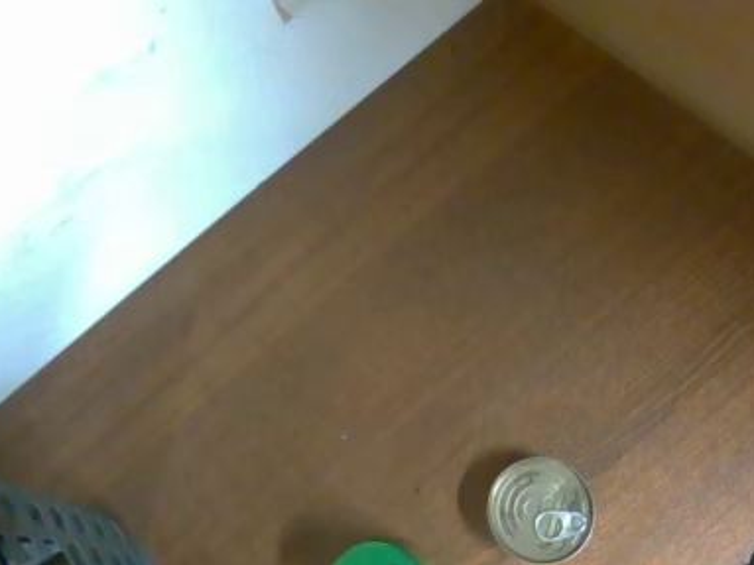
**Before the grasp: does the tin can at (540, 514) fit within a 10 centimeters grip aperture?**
Yes

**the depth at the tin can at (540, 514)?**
45.6 centimeters

